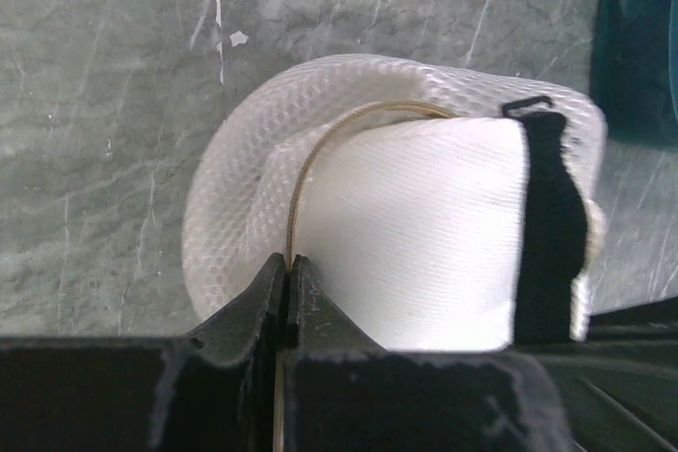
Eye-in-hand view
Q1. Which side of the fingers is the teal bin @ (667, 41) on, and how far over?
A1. Right: 9.6 inches

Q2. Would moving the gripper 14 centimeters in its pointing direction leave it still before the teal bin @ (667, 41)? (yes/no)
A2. Yes

